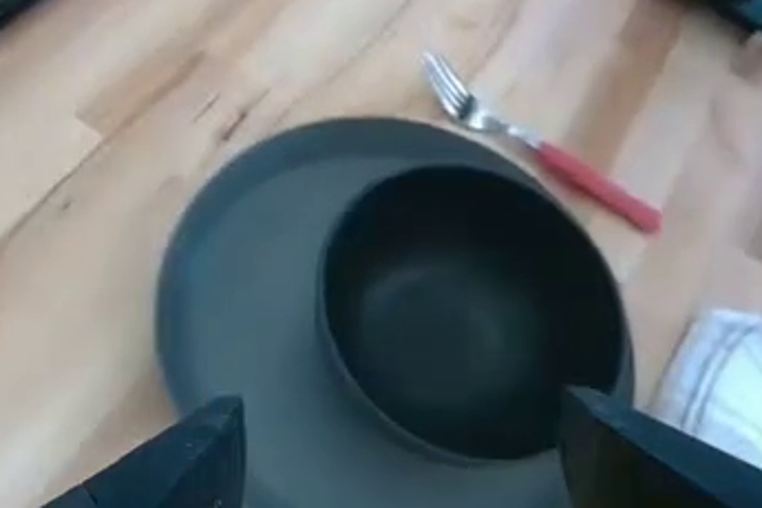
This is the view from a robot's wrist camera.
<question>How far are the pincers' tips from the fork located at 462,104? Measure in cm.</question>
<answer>40.8 cm.</answer>
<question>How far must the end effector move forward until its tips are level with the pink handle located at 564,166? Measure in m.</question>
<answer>0.380 m.</answer>
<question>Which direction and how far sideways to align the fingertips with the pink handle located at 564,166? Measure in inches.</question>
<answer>Right: 5.6 in.</answer>
